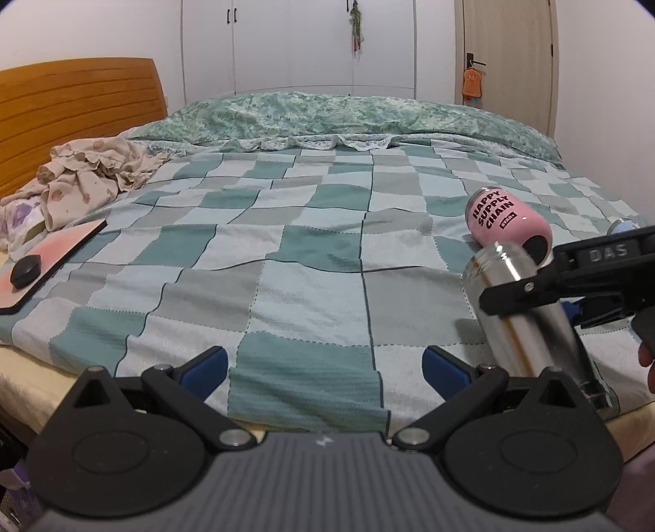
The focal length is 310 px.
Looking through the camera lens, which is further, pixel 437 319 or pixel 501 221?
pixel 501 221

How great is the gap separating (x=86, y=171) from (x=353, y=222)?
71.1cm

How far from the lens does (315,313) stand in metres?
0.257

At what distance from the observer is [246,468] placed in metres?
0.049

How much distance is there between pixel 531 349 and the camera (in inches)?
5.39

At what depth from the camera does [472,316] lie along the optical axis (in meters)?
0.247

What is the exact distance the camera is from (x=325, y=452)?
5.6cm

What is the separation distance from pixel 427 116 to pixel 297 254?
850 millimetres

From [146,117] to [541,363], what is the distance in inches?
76.90

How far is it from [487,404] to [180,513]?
8.3 cm

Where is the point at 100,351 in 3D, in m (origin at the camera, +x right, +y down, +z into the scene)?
(-0.189, 0.066, 0.200)

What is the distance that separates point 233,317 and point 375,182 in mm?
421

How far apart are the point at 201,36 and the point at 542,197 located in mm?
2364

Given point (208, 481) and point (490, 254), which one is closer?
point (208, 481)

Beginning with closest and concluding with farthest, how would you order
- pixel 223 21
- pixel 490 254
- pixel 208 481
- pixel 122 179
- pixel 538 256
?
pixel 208 481 < pixel 490 254 < pixel 538 256 < pixel 122 179 < pixel 223 21

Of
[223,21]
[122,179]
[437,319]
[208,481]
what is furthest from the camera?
[223,21]

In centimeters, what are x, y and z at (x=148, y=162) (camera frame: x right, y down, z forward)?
(-54.3, -33.6, 77.6)

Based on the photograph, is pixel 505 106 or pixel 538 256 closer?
pixel 538 256

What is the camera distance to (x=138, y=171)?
0.746 meters

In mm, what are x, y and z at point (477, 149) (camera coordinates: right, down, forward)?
(486, -397, 843)

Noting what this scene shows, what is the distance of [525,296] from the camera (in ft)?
0.457

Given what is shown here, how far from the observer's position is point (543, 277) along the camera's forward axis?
13.0 centimetres

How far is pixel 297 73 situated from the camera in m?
1.770
